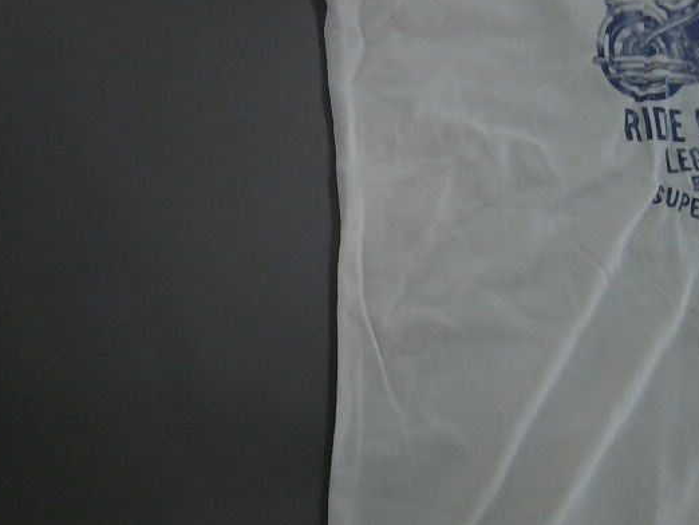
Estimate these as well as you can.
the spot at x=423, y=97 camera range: 26.9 cm.
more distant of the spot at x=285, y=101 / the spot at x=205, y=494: The spot at x=285, y=101.
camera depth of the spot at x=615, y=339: 26.3 cm.
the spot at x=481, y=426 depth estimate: 24.4 cm.
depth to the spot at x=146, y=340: 22.7 cm.
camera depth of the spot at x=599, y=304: 26.4 cm.
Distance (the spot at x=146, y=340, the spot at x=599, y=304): 18.4 cm.
